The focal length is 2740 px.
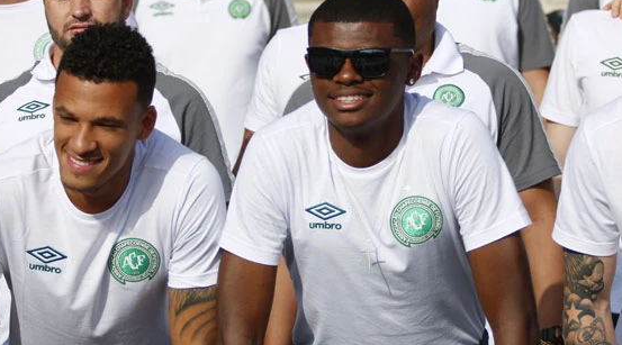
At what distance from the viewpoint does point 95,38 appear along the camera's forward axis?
790cm

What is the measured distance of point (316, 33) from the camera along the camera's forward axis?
7.47 meters

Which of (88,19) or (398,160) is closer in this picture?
(398,160)

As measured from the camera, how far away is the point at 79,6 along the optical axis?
9.07 meters

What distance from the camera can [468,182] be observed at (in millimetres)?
7433

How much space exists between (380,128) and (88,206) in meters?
1.01

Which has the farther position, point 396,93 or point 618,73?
point 618,73

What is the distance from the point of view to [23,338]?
8.23m

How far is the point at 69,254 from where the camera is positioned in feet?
26.2

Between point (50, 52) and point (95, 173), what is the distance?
1.57 meters

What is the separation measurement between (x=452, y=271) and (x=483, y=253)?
30cm

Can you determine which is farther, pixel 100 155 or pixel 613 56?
pixel 613 56

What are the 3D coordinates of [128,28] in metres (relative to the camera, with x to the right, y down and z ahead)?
(-0.54, -0.43, 8.12)

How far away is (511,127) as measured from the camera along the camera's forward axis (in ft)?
28.5

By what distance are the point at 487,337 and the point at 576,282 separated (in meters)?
0.43

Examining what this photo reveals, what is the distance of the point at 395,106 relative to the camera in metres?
7.46

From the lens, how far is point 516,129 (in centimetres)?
869

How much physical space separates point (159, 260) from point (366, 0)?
110 centimetres

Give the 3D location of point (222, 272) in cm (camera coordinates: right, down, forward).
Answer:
(-25, 28, 762)

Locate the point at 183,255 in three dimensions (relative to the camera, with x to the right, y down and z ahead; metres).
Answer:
(-0.37, 0.24, 8.02)

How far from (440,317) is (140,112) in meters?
1.05
